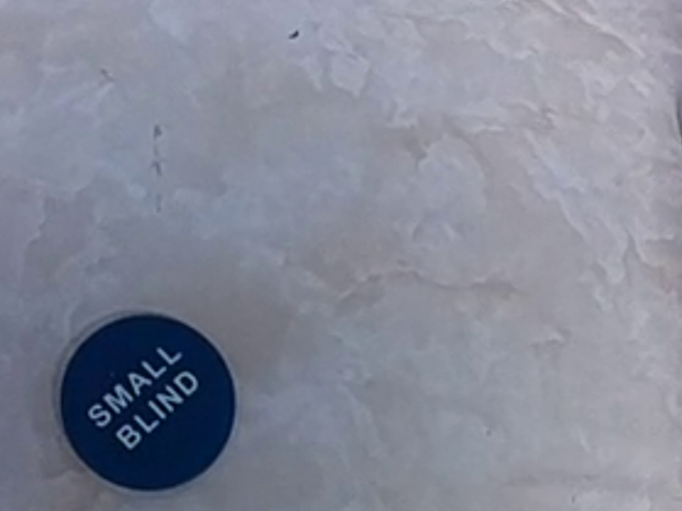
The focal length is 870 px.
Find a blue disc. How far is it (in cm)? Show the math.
Pixel: (145, 385)
Opposite edges: (85, 339), (210, 464)
Size in pixels = √((210 - 85)² + (464 - 339)²) = 177 px
Physical size ≈ 4.9 cm
Distance = focal length · physical size / size in pixels = 870 · 4.9 / 177 = 24.1 cm
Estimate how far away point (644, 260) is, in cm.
29.5
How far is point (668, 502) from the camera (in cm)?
26.8
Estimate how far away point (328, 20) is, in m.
0.29
